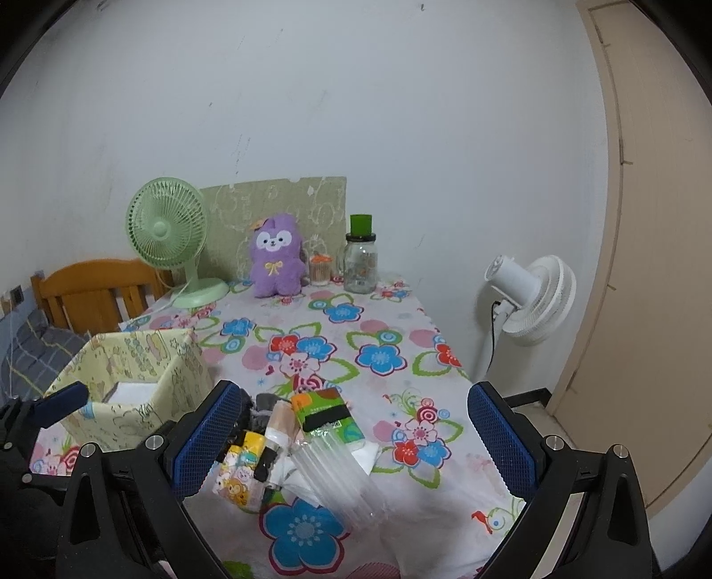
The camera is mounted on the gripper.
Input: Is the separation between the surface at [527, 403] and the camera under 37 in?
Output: No
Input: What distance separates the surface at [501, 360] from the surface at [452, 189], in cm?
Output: Approximately 72.3 cm.
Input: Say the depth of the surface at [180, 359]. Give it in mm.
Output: 264 mm, roughly.
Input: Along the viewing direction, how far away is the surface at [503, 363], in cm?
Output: 102.4 cm or so.
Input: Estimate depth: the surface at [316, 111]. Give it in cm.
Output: Depth: 60.0 cm.
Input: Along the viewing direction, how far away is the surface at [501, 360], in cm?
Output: 101.5 cm.
